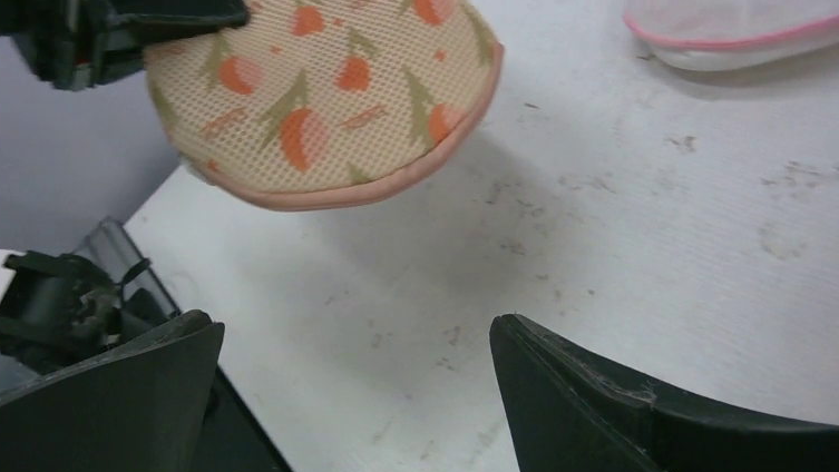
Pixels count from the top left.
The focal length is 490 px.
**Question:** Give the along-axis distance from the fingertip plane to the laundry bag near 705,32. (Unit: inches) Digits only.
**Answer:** 9.4

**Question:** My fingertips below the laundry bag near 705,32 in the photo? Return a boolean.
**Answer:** true

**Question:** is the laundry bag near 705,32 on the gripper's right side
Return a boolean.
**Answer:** true

